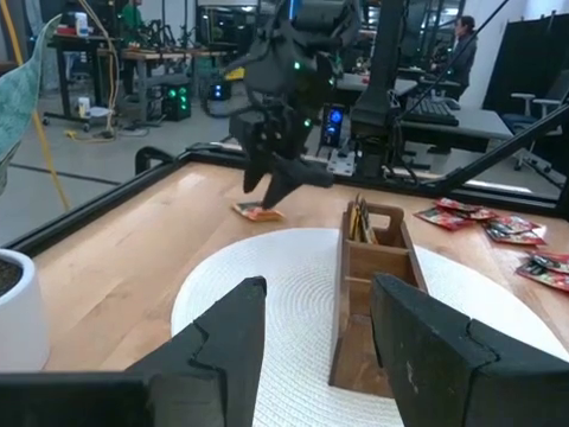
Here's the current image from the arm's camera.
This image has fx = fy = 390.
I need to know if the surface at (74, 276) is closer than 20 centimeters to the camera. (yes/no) no
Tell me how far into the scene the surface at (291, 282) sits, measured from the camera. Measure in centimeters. Estimated at 42.2 centimeters.
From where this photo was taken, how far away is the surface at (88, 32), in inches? Roughly 135.1 inches from the viewpoint.
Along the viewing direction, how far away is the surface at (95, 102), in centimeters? Estimated at 378.5 centimeters.
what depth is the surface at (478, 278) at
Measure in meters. Estimated at 0.463 meters.
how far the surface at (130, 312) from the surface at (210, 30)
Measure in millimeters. Roughly 4257 millimeters in a straight line.
